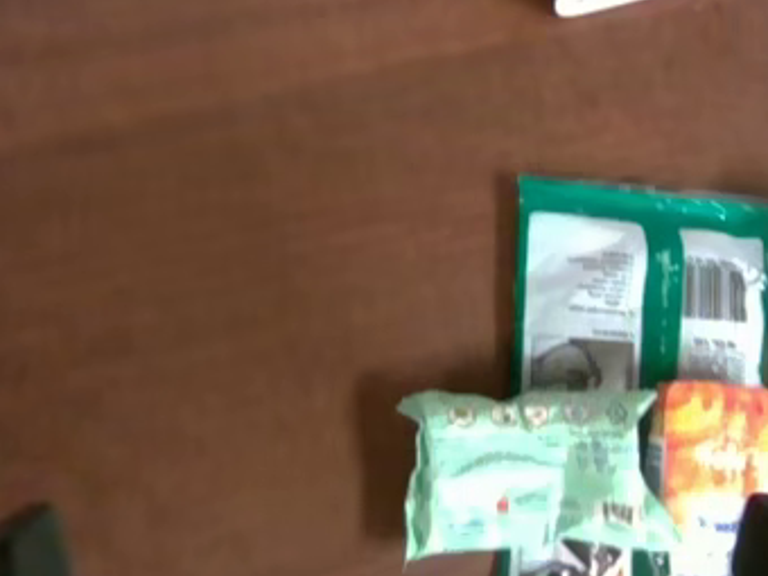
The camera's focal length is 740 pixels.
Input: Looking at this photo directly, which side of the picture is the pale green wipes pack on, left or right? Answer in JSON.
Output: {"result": "right"}
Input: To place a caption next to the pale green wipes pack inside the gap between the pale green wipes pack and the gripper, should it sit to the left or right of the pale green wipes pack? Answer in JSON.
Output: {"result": "left"}
